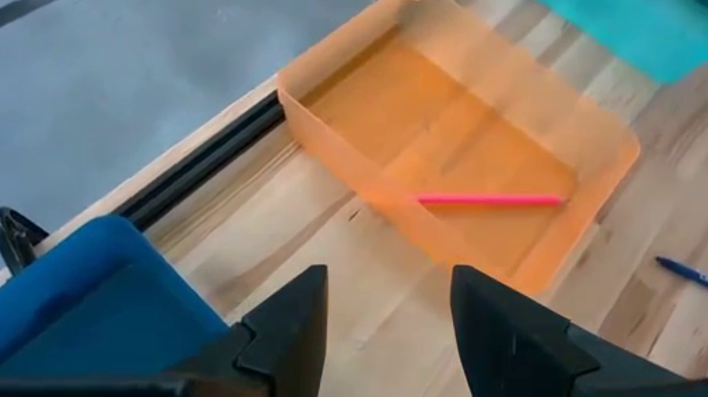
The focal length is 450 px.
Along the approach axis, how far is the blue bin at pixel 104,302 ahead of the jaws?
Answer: Approx. 18.7 cm
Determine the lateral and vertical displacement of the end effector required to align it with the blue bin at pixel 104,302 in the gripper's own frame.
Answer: Left 19.5 cm and down 11.9 cm
